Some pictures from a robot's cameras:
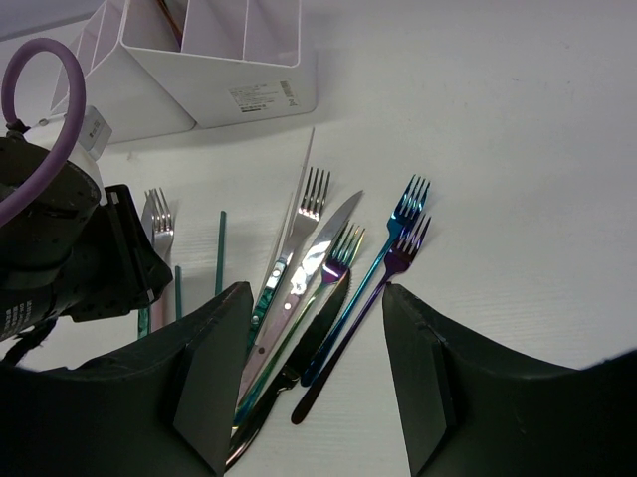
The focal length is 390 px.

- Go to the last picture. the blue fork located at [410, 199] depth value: 0.364 m
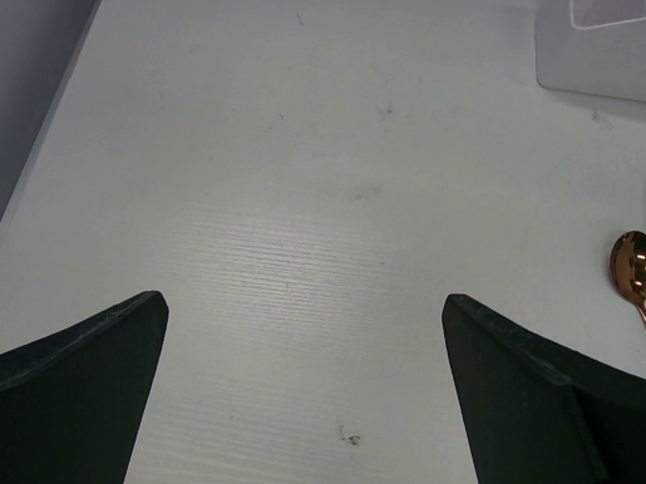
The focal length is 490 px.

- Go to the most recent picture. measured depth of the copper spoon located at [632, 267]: 0.361 m
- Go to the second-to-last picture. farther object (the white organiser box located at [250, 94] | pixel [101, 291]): the white organiser box located at [250, 94]
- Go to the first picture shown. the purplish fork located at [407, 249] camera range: 0.350 m
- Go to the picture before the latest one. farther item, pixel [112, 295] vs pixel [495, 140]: pixel [495, 140]
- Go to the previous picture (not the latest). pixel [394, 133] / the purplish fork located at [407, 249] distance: 0.125 m
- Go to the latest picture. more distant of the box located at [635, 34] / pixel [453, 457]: the box located at [635, 34]
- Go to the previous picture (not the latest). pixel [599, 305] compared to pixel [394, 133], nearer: pixel [599, 305]
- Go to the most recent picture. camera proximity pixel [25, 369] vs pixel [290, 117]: pixel [25, 369]
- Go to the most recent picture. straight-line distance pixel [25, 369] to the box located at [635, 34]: 0.458 m
